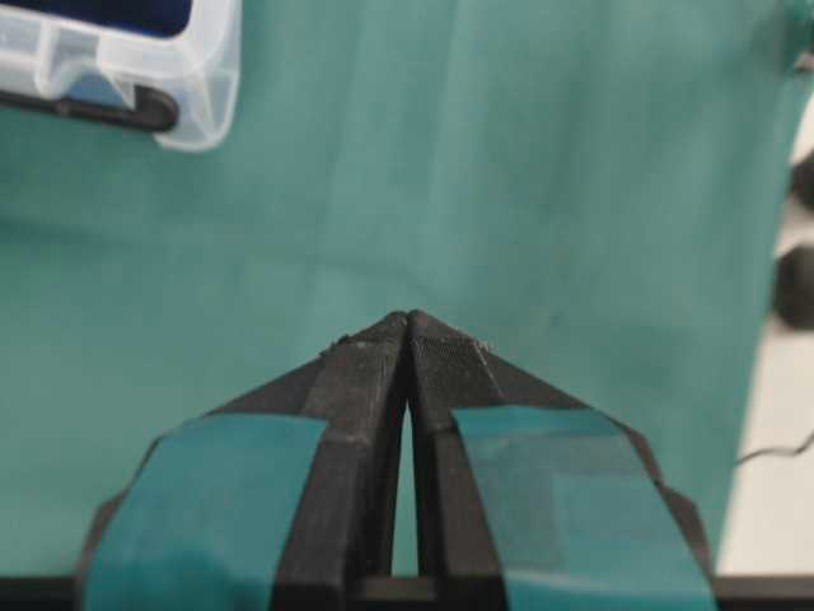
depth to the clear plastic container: 28.5 cm.
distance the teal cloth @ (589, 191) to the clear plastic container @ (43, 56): 32.9 cm.
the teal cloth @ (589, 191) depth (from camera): 50.3 cm.
